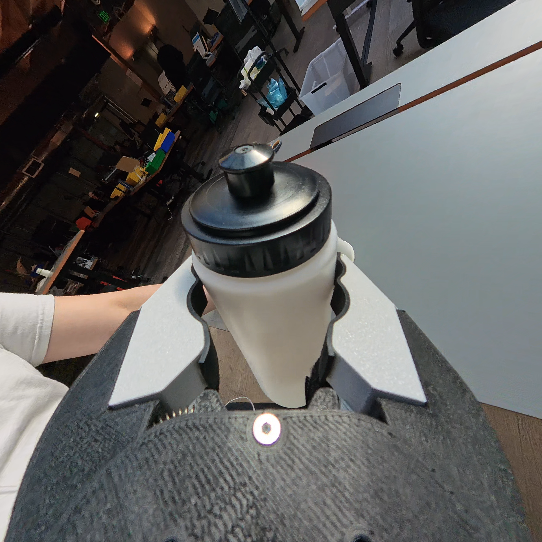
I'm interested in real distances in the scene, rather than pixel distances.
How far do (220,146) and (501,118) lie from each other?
4286 mm

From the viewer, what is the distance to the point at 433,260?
0.362 meters

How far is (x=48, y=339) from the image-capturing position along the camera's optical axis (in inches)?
13.48

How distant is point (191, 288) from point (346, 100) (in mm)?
847

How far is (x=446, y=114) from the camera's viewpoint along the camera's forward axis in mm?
454

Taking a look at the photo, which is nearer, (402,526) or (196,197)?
(402,526)

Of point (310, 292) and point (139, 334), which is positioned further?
point (310, 292)

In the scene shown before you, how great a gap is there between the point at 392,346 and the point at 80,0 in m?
8.671

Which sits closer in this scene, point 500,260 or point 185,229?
point 185,229

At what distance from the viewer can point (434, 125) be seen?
46.1cm

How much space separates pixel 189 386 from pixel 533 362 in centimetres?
37.5

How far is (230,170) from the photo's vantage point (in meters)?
0.083

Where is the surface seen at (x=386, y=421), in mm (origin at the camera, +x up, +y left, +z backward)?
(-36, -28, -55)

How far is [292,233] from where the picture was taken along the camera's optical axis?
8.0cm

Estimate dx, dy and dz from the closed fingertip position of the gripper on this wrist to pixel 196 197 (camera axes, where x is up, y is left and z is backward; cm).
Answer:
(1.9, 3.1, 5.5)

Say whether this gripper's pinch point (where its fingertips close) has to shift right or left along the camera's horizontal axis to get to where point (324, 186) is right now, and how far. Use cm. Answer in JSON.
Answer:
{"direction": "right", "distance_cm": 2.3}

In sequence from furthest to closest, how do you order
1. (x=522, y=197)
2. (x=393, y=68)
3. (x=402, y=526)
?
(x=393, y=68), (x=522, y=197), (x=402, y=526)

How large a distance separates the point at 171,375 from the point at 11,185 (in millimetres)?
7361

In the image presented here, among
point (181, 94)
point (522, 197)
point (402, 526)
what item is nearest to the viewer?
point (402, 526)

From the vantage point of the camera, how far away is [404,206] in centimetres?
43.3

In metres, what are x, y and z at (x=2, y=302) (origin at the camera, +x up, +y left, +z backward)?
(-0.045, 0.383, -0.325)

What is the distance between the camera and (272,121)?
2005 mm

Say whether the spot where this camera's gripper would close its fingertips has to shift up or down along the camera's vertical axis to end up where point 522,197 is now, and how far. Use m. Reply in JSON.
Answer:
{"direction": "up", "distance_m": 0.091}

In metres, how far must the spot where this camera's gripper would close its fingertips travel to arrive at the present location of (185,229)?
0.070

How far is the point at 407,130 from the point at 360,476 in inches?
25.26

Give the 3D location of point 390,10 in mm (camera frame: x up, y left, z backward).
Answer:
(2524, -1156, -2199)

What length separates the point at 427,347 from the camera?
7.3cm
